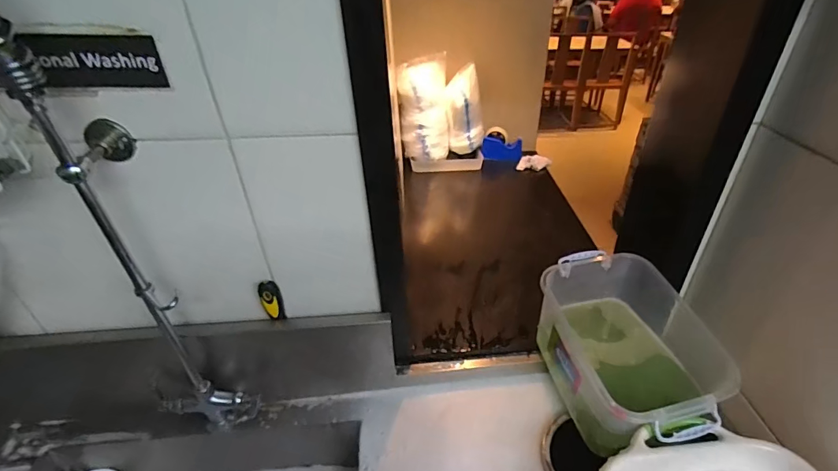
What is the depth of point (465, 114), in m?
1.544
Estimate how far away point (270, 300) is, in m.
0.764
